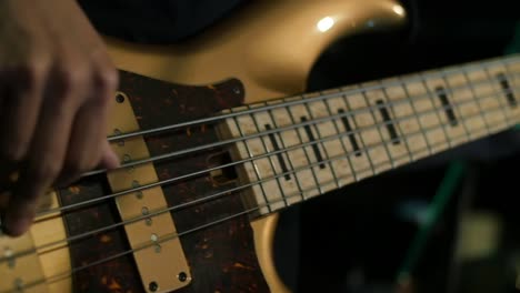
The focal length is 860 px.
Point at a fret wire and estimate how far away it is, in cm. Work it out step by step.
Location: (303, 150)
Edges: (285, 99), (320, 193)
Apparent span = sqrt((320 - 285)^2 + (193 - 99)^2) = 100 px
Physical span: about 7.8 cm
Depth = focal length * physical span / apparent span = 860 * 7.8 / 100 = 67.1 cm
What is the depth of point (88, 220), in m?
0.55
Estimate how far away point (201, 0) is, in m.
0.69
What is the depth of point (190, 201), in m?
0.60
